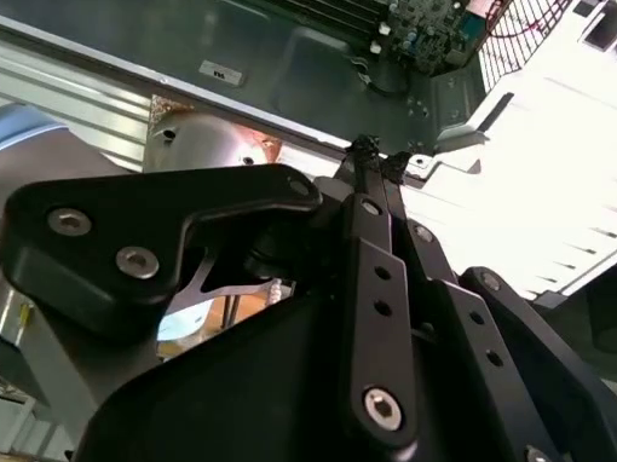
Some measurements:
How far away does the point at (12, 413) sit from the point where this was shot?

3300 mm

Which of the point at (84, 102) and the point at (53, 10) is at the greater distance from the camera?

the point at (84, 102)

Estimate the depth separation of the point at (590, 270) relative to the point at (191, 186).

579 mm

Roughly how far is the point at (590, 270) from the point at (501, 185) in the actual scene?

226 mm

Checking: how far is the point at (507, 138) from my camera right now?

525 mm

